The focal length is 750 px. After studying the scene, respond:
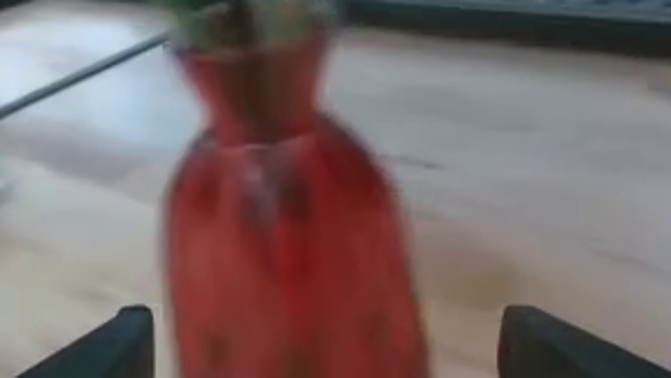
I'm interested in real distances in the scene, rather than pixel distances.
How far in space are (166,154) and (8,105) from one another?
0.149m

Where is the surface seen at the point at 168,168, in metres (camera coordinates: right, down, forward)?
(-0.079, -0.010, 0.348)

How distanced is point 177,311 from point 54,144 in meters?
0.232

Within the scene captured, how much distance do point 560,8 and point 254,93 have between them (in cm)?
32.8

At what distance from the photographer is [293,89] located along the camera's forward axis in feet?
0.507

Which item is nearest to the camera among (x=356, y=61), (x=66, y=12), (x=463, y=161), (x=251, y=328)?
(x=251, y=328)

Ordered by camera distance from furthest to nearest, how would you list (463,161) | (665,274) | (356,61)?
(356,61), (463,161), (665,274)

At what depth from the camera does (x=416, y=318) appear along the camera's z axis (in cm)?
19.4

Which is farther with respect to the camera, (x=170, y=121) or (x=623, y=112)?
(x=170, y=121)

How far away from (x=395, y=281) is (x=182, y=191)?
0.182 feet

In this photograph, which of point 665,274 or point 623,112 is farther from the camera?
point 623,112

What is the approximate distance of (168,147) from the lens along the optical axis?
0.369m

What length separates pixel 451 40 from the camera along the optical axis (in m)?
0.457

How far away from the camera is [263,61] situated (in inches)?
5.85

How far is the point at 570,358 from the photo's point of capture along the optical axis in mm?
89

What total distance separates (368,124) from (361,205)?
20.4 cm

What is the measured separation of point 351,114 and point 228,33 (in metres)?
0.233

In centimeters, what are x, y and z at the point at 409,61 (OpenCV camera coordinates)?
(4.0, -7.2, 43.5)

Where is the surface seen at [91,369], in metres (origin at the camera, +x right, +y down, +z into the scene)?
(-0.027, 0.020, 0.080)

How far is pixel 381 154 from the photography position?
0.338 metres

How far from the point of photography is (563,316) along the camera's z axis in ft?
0.769

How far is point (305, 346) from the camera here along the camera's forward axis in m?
0.166

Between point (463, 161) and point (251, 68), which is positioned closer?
point (251, 68)
